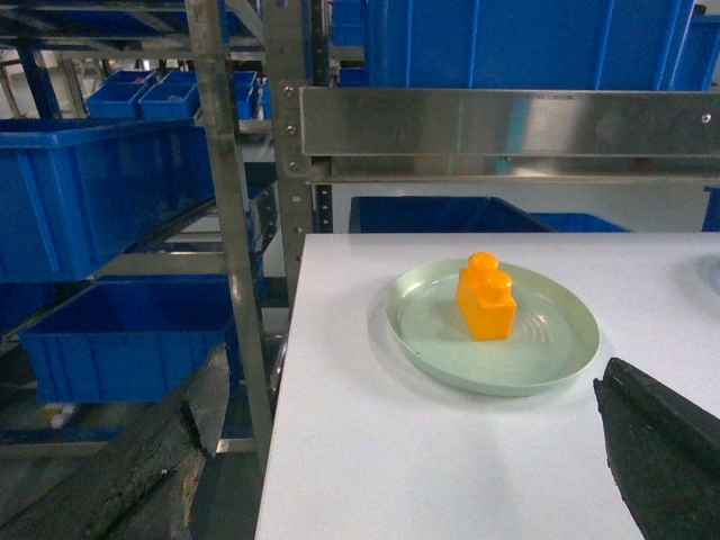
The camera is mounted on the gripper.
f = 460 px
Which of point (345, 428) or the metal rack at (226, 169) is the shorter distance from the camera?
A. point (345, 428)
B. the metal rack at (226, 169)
A
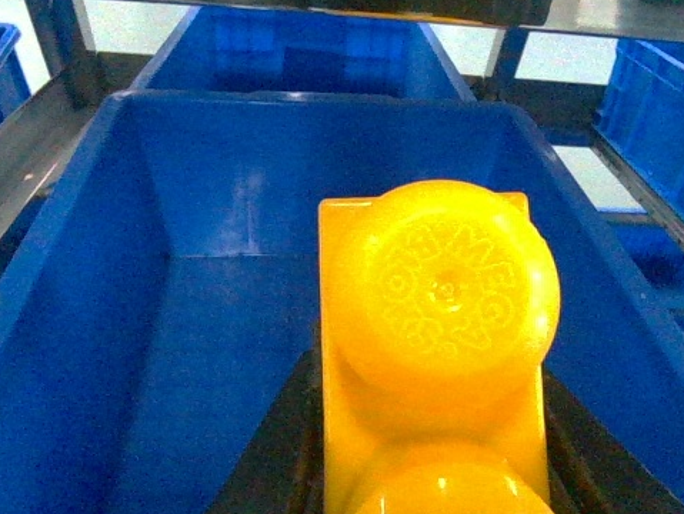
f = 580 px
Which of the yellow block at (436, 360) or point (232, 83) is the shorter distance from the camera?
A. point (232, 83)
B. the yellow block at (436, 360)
B
